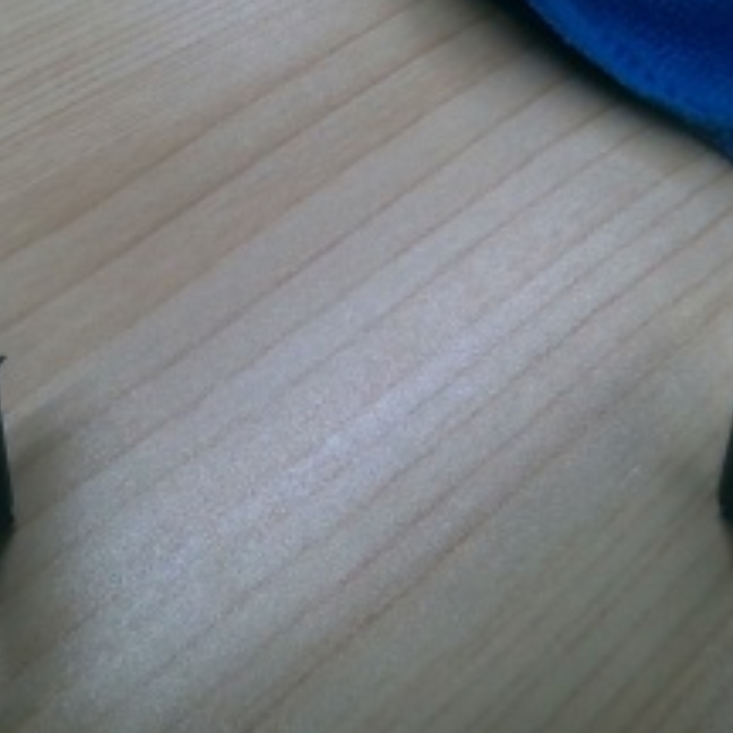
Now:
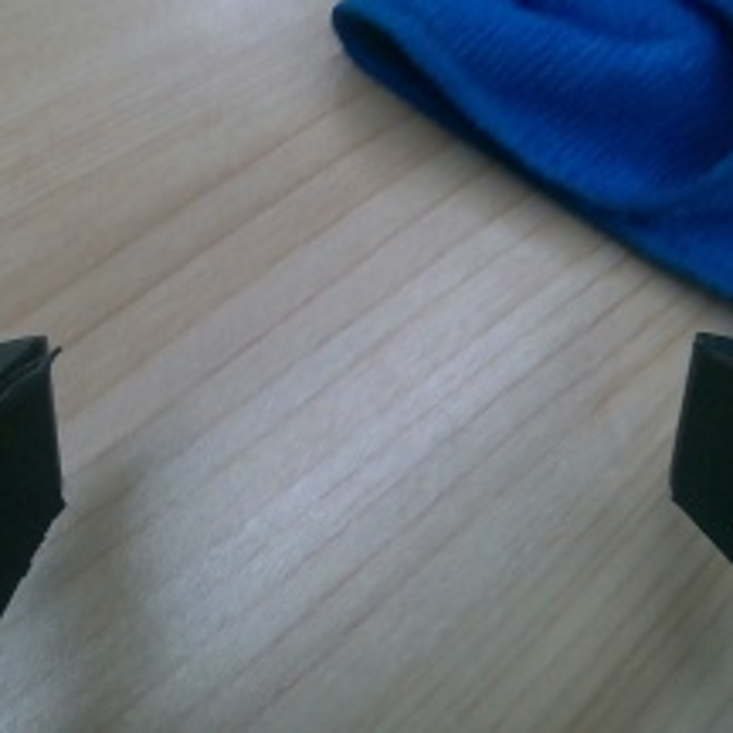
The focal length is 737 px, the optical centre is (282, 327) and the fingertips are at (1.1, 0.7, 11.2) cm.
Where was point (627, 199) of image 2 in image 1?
[732, 116]
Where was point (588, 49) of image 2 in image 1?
out of view
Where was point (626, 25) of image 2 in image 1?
out of view
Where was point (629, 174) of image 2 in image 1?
out of view
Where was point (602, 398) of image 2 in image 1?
[706, 319]
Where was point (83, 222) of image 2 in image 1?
[136, 120]
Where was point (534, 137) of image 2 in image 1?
[626, 51]
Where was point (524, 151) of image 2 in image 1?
[614, 67]
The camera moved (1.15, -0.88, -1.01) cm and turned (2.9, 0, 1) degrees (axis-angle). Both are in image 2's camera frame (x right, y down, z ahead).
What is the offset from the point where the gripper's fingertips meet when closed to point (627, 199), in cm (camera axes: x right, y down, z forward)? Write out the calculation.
In image 1: (732, 116)
Lens distortion: small
Corrected for the turn = (732, 116) rotated by (-2.9, 0, -1) degrees = (723, 148)
Disparity in x = 723 - 627 = 96 px
Pixels from centre = 723 - 282 = 441 px
Depth = (focal length * move right - pixels from centre * move ahead) / disparity = (737 * 1.15 - 441 * (-1.01)) / 96 = (847.55 - (-445.41)) / 96 = 1292.96 / 96 = 13.5 cm
Right of the camera = (x - centre x) * depth / focal length = (627 - 282) * 13.5 / 737 = 6.3 cm
Down from the camera = (y - centre y) * depth / focal length = (199 - 327) * 13.5 / 737 = -2.3 cm
From the fingertips = (right, down, depth) - fingertips = (6.3, -2.3, 13.5) - (1.1, 0.7, 11.2) = (5.2, -3.0, 2.3) cm
Between the fingers? no
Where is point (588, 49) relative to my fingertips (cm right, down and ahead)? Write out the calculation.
In image 1: out of view, so can't triangulate
Depth ≈ 12.7 cm
Right of the camera = (x - centre x) * depth / focal length = (588 - 282) * 12.7 / 737 = 5.3 cm
Down from the camera = (y - centre y) * depth / focal length = (49 - 327) * 12.7 / 737 = -4.8 cm
From the fingertips = (right, down, depth) - fingertips = (5.3, -4.8, 12.7) - (1.1, 0.7, 11.2) = (4.2, -5.5, 1.5) cm
Between the fingers? no
